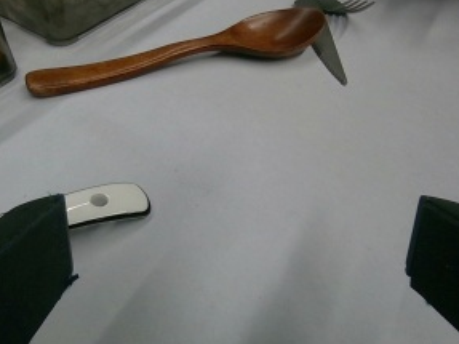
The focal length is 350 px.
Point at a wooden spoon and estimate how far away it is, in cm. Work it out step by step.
Pixel: (274, 34)
Edges: (26, 76), (321, 27)
Size in the image = sqrt((321 - 26)^2 + (76 - 27)^2) = 299 px
True size: about 17.3 cm
Depth = focal length * true size / size in the image = 350 * 17.3 / 299 = 20.3 cm
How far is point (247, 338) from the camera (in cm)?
11.7
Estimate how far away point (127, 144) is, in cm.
16.3
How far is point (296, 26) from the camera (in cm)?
21.4
